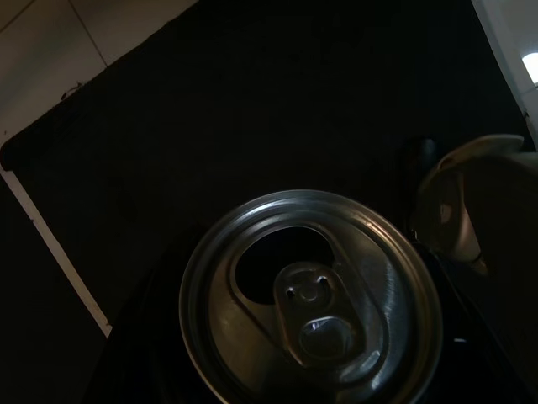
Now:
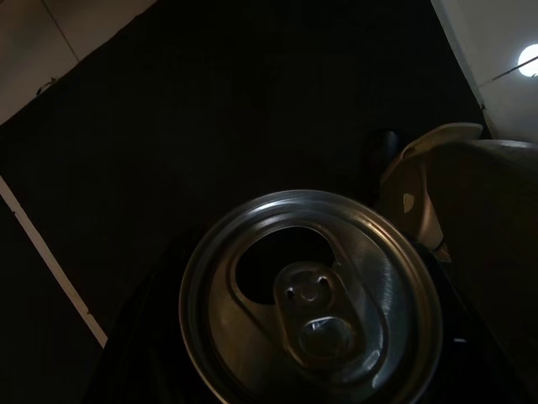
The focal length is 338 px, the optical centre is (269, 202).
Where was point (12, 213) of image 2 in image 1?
[30, 220]
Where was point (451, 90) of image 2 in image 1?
[493, 98]
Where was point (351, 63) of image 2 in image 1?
[389, 70]
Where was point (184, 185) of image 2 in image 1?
[210, 194]
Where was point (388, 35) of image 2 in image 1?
[428, 42]
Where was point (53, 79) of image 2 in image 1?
[79, 84]
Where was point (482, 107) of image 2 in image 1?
[525, 115]
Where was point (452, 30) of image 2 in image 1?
[494, 37]
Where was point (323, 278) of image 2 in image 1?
on the gripper
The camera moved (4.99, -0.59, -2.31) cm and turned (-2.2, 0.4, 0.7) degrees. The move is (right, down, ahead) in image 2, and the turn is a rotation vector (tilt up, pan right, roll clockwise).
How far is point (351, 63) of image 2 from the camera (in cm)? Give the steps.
In image 1: (389, 70)
Lens distortion: small
Without the rotation = (389, 70) rotated by (2.2, -0.4, -0.7) degrees = (387, 54)
Shift in x = 387 - 351 = 36 px
Pixels from centre = 387 - 269 = 118 px
Depth = (focal length * move right - pixels from centre * move ahead) / shift = (338 * 4.99 - 118 * (-2.31)) / 36 = (1686.62 - (-272.58)) / 36 = 1959.2 / 36 = 54.4 cm
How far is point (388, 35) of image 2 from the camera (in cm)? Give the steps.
In image 1: (428, 42)
Lens distortion: small
Without the rotation = (428, 42) rotated by (2.2, -0.4, -0.7) degrees = (426, 24)
Shift in x = 426 - 388 = 38 px
Pixels from centre = 426 - 269 = 157 px
Depth = (focal length * move right - pixels from centre * move ahead) / shift = (338 * 4.99 - 157 * (-2.31)) / 38 = (1686.62 - (-362.67)) / 38 = 2049.29 / 38 = 53.9 cm
